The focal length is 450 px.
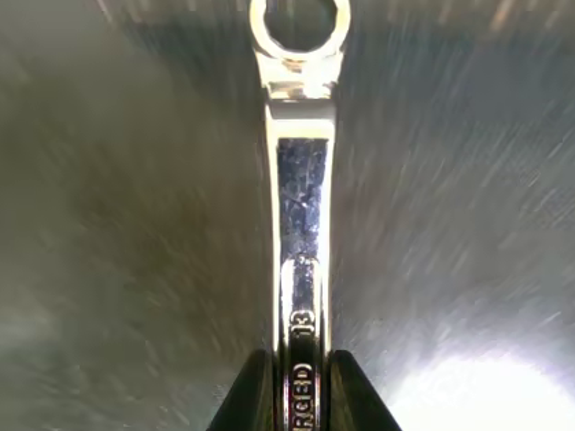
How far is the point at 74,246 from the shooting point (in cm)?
22.8

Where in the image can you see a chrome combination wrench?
(302,202)

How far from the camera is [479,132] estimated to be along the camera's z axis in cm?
22.4

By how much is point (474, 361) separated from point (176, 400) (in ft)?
0.462

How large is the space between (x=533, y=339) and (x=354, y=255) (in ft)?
0.298

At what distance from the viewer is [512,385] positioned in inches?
7.96

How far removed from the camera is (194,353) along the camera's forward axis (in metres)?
0.215

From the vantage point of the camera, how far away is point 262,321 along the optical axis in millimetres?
215

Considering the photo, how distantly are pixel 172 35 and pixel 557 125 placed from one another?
0.685ft

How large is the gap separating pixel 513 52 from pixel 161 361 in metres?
0.238

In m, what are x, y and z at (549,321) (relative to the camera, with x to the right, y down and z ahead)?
(0.123, 0.050, 0.206)

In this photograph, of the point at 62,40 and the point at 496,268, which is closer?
the point at 496,268

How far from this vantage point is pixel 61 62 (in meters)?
0.247

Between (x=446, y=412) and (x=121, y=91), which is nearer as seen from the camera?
(x=446, y=412)

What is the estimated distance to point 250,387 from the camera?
81 millimetres

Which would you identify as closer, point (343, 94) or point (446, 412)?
point (446, 412)

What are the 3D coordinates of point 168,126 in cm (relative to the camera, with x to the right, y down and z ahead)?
(-6.3, -4.7, 23.6)

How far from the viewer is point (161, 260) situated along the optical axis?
0.224 meters
